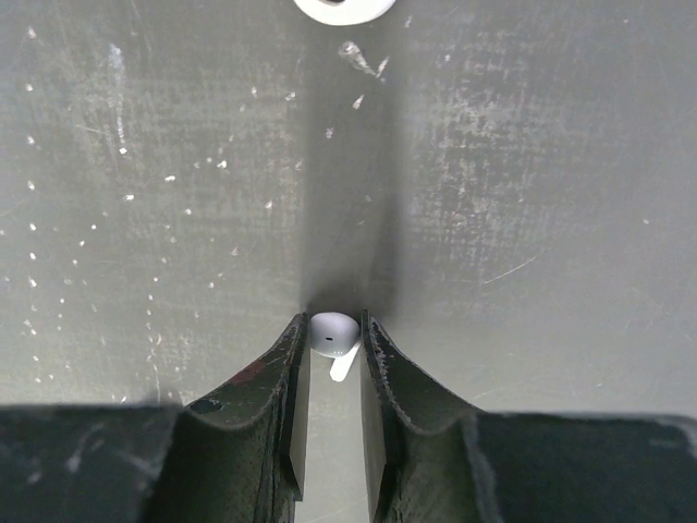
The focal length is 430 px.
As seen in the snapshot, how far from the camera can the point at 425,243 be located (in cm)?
13.5

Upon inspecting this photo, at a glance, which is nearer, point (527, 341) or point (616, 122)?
point (616, 122)

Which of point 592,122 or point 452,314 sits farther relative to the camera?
point 452,314

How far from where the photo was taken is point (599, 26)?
10.3 cm

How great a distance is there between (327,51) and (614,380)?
0.505ft

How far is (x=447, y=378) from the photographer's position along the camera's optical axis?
0.296 feet

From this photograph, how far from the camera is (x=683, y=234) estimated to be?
0.424ft

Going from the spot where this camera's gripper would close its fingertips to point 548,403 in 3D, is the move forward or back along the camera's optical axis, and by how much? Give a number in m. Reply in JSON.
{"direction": "forward", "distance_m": 0.019}

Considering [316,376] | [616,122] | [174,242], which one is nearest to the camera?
[616,122]

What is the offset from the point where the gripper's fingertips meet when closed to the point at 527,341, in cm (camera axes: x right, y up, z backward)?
(6.8, -0.7, -0.4)

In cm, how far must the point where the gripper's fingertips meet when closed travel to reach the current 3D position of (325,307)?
0.7

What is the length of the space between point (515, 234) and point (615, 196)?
1.18 inches

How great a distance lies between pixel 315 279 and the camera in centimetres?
14.4

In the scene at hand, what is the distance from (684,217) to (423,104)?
3.41 inches

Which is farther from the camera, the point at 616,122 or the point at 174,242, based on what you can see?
the point at 174,242

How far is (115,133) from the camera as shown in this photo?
0.122 metres

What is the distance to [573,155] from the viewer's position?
0.390 feet

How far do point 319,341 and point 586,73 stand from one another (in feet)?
0.364

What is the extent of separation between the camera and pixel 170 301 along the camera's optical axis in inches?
5.98

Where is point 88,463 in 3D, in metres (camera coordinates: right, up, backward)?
(-0.022, -0.017, -0.035)

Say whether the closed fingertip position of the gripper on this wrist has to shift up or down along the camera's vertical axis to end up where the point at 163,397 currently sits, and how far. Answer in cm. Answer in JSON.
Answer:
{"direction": "down", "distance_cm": 3.5}

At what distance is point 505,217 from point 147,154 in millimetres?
109

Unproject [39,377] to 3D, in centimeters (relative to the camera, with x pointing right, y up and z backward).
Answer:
(-12.8, -4.7, -17.6)

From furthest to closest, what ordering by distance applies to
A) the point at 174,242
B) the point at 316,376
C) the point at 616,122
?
the point at 316,376, the point at 174,242, the point at 616,122

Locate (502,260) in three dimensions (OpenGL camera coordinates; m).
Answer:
(0.050, 0.001, -0.137)

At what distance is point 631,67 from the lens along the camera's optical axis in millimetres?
107

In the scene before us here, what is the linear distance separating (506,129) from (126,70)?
0.104m
